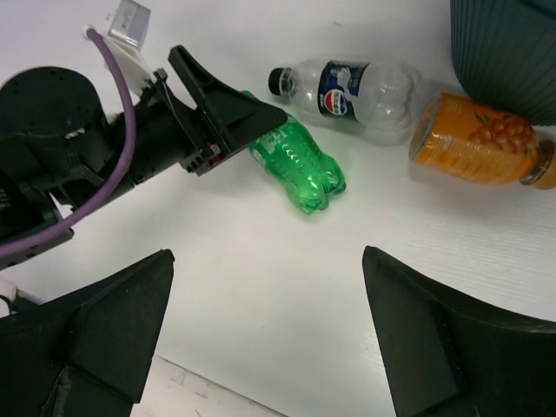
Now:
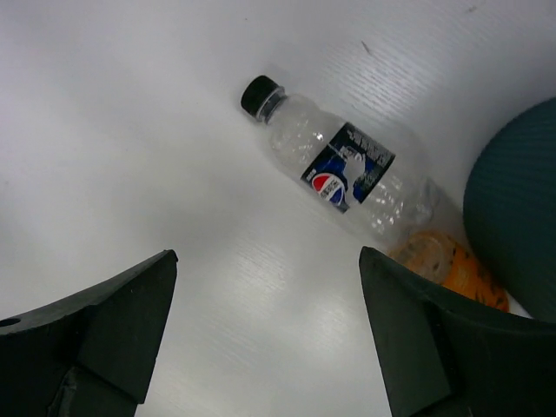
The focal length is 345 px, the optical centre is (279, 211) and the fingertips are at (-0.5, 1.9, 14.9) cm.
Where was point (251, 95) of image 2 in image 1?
[272, 82]
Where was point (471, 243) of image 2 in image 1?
[468, 92]
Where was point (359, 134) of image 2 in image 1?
[342, 61]
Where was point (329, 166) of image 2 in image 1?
[328, 85]
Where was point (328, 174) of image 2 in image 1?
[330, 90]
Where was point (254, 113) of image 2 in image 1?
[278, 92]
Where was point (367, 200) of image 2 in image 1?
[361, 91]
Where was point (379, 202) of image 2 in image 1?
[370, 89]
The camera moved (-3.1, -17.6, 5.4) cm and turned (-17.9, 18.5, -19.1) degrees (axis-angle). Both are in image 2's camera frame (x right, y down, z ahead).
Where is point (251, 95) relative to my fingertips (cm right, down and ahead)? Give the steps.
Match in image 1: (272, 82)
Lens distortion: small
With the camera's turn undone = (272, 82) rotated by (17.9, -18.5, 19.1) degrees = (220, -85)
Parallax in y = -85 - 95 = -180 px
Pixels from centre = -85 - 211 = -296 px
Depth = (focal length × move down - pixels from centre × move ahead) / parallax = (345 × (-17.6) - (-296) × 5.4) / (-180) = (-6072 - (-1598.4)) / (-180) = -4473.6 / (-180) = 24.9 cm
Right of the camera = (x - centre x) × depth / focal length = (251 - 279) × 24.9 / 345 = -2.0 cm
Down from the camera = (y - centre y) × depth / focal length = (95 - 211) × 24.9 / 345 = -8.4 cm
Offset = (right, down, depth) - fingertips = (-2.0, -8.4, 24.9) - (-0.5, 1.9, 14.9) = (-1.5, -10.3, 10.0) cm
If I closed now, would that point be between the fingertips? no
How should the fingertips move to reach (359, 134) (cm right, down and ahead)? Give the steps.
Match in image 1: (342, 61)
Lens distortion: small
With the camera's turn undone = (342, 61) rotated by (17.9, -18.5, 19.1) degrees = (306, -66)
Parallax in y = -66 - 134 = -200 px
Pixels from centre = -66 - 211 = -277 px
Depth = (focal length × move down - pixels from centre × move ahead) / parallax = (345 × (-17.6) - (-277) × 5.4) / (-200) = (-6072 - (-1495.8)) / (-200) = -4576.2 / (-200) = 22.9 cm
Right of the camera = (x - centre x) × depth / focal length = (359 - 279) × 22.9 / 345 = 5.3 cm
Down from the camera = (y - centre y) × depth / focal length = (134 - 211) × 22.9 / 345 = -5.1 cm
Offset = (right, down, depth) - fingertips = (5.3, -5.1, 22.9) - (-0.5, 1.9, 14.9) = (5.8, -7.0, 8.0) cm
If I closed now, would that point be between the fingertips? no
